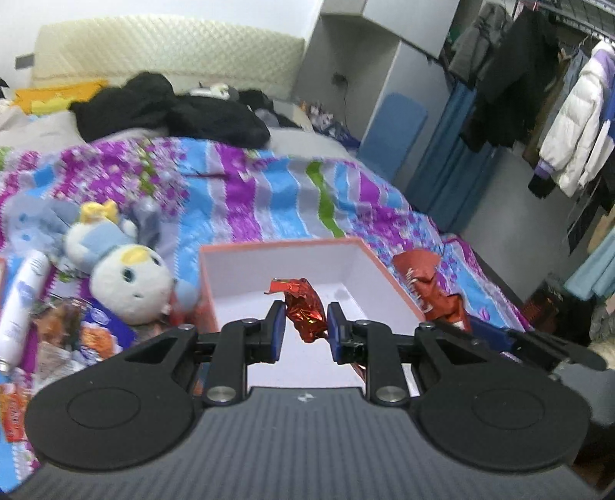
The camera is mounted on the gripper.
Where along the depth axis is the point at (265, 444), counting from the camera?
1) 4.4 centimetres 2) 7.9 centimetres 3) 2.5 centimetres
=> 1)
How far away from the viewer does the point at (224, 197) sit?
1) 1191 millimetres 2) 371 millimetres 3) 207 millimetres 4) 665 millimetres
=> 4)
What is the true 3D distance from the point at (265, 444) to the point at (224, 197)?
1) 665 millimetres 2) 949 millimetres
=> 1)
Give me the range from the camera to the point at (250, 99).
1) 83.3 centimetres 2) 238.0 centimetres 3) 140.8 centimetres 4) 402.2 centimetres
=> 3)
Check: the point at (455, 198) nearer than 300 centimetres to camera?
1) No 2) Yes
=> 2)
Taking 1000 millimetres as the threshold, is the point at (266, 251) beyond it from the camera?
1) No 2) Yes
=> 1)
